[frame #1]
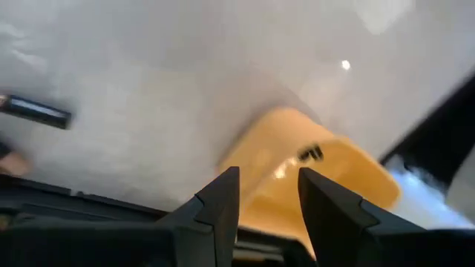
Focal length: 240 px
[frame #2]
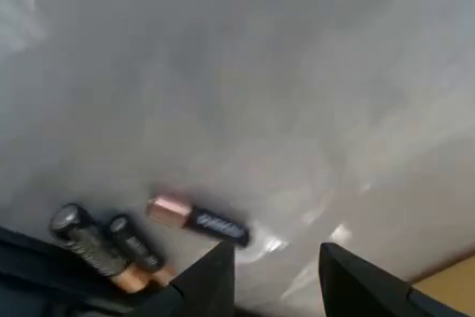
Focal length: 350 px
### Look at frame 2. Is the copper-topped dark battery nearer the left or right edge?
left

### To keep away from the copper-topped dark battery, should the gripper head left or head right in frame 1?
right

